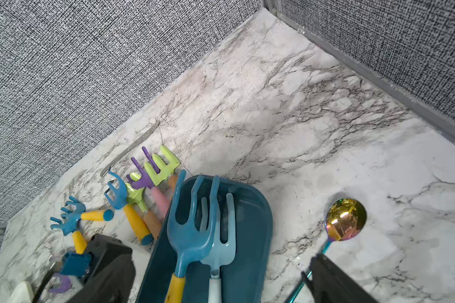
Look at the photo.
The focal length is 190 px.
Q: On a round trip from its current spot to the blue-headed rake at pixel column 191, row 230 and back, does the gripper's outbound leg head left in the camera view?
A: yes
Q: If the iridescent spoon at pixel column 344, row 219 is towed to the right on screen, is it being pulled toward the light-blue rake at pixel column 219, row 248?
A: no
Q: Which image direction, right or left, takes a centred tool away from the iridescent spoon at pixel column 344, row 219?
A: left
